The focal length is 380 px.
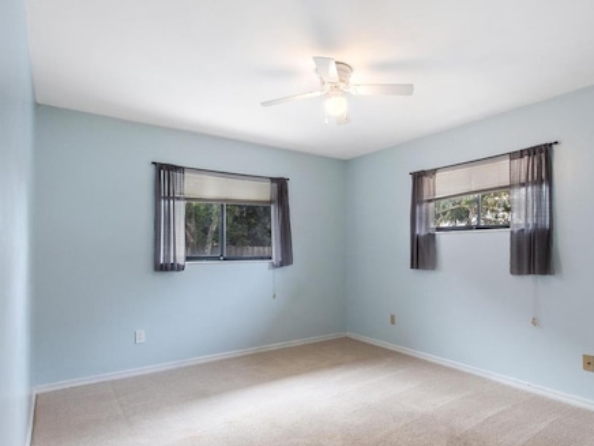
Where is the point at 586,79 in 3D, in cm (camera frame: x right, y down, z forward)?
(212, -104, 263)

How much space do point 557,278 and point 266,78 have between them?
2.73 meters

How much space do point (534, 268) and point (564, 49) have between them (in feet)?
5.22

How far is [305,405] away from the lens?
2.82 m

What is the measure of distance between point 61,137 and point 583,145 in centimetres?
428

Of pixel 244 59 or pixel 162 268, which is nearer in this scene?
pixel 244 59

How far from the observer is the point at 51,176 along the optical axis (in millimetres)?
3507

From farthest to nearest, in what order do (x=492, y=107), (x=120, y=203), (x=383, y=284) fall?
(x=383, y=284)
(x=120, y=203)
(x=492, y=107)

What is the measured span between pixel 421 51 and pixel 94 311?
11.2 ft

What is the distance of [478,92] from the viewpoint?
291 cm

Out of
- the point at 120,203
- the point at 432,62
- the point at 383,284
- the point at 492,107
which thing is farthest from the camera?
the point at 383,284

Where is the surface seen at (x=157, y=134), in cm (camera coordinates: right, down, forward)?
(-135, -86, 400)

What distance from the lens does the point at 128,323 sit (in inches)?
146

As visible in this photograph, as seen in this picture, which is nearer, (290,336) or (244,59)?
(244,59)

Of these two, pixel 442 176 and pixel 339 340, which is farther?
pixel 339 340

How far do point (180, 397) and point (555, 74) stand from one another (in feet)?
12.2

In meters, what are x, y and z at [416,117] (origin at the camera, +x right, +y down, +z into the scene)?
(1.13, -0.97, 3.53)

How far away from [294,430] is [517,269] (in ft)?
7.21

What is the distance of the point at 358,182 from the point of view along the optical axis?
4.97 metres

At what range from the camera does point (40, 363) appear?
3336 millimetres

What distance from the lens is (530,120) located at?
310cm

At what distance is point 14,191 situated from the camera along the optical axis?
177cm

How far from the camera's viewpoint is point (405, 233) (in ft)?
14.0
